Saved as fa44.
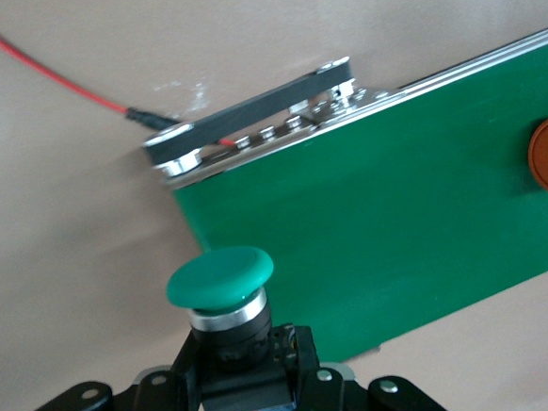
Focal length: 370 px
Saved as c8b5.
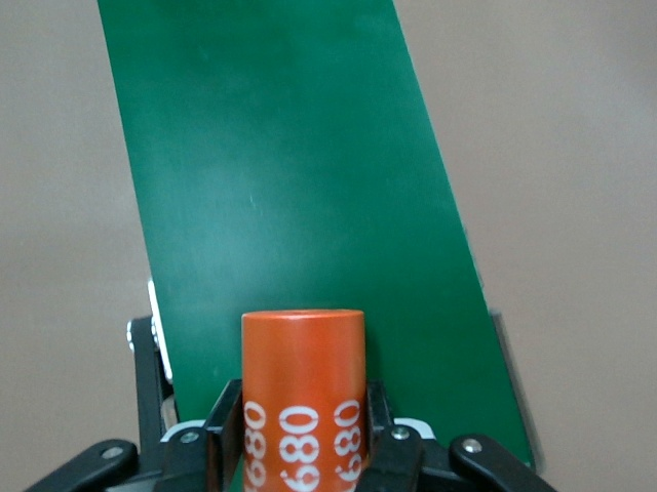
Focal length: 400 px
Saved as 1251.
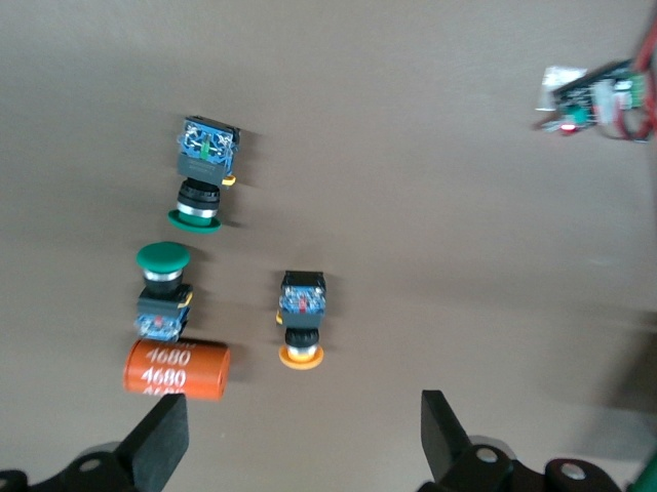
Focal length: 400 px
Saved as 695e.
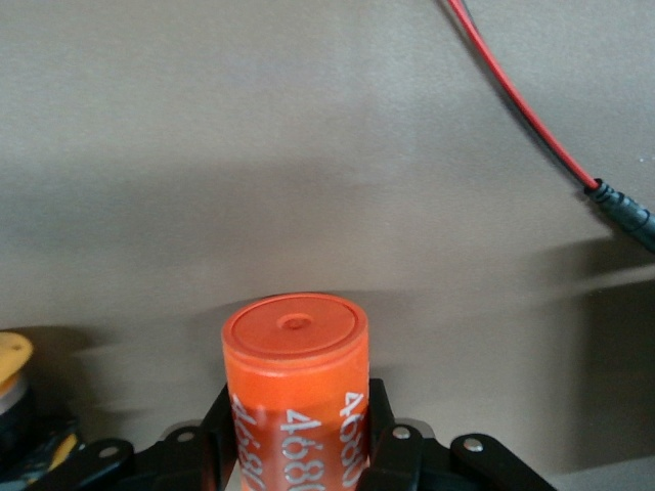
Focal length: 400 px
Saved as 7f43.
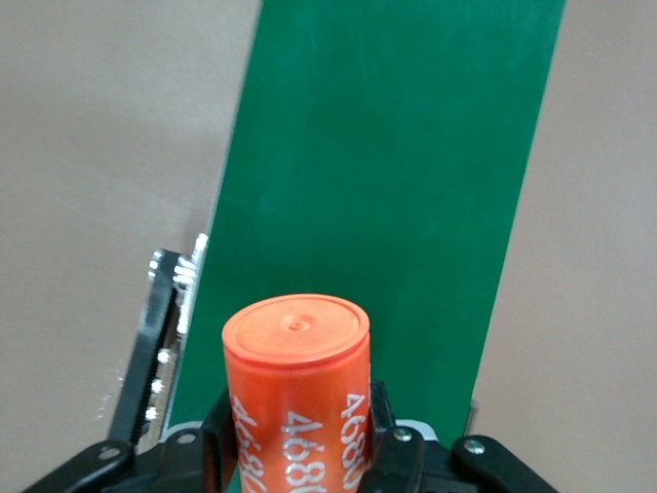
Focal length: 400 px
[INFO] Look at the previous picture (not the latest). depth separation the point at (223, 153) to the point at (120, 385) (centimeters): 2.0
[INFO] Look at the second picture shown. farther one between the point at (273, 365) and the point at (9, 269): point at (9, 269)
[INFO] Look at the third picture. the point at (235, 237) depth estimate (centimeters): 32.8
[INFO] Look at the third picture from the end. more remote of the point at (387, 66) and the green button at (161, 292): green button at (161, 292)
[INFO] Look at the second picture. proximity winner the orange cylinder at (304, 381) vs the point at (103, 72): orange cylinder at (304, 381)
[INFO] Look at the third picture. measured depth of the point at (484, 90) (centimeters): 28.3
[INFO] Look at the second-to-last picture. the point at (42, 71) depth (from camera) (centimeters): 11.8
